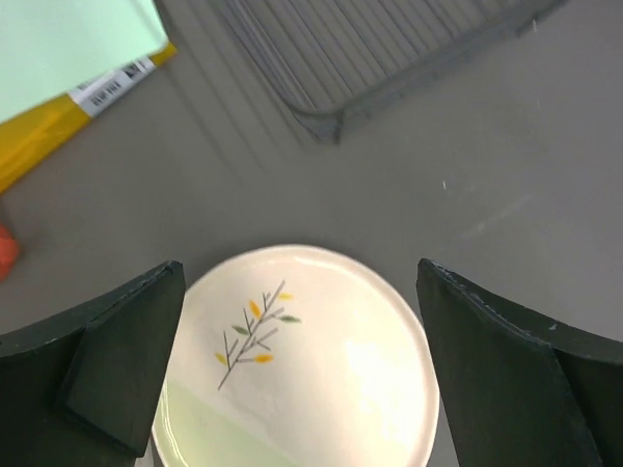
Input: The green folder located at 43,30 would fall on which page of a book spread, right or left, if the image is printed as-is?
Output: Left.
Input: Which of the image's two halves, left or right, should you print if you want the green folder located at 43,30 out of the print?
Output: Right.
